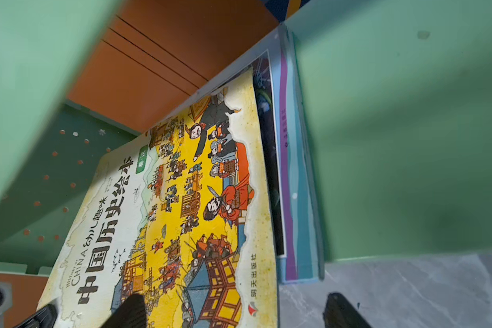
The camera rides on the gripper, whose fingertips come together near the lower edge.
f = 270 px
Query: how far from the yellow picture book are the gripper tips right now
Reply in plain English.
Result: Around 4.9 inches to the yellow picture book.
